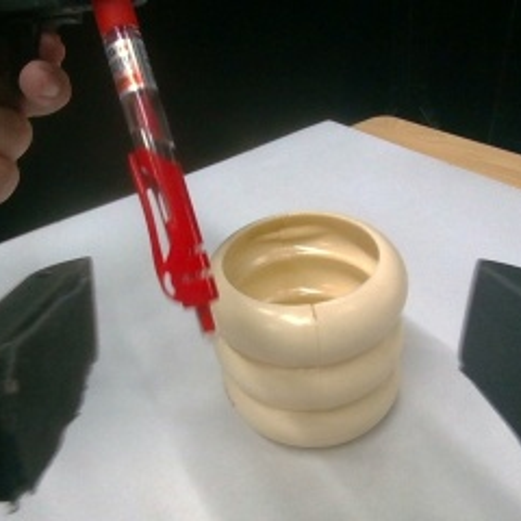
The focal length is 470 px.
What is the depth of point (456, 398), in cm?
26.8
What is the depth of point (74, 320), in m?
0.08
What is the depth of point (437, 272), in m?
0.36
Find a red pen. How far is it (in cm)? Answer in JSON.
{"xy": [179, 255], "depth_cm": 13.8}
